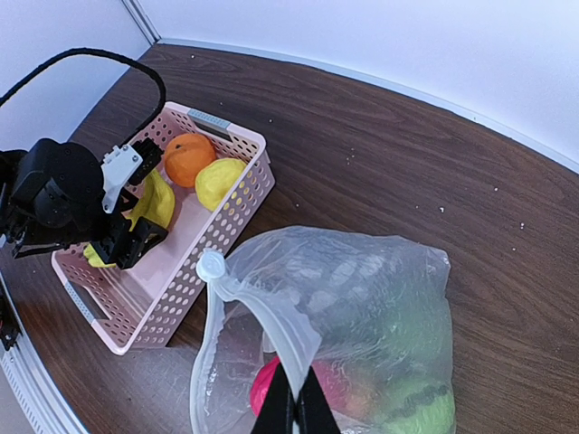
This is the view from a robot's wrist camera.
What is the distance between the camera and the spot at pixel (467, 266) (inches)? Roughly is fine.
12 inches
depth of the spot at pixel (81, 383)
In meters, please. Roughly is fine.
0.34 meters
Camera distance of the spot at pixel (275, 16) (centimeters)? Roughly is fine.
46 centimeters
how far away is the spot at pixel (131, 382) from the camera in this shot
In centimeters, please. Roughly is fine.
33 centimeters
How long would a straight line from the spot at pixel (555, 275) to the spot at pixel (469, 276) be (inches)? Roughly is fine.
5 inches
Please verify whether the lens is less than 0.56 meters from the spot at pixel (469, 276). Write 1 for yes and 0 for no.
1
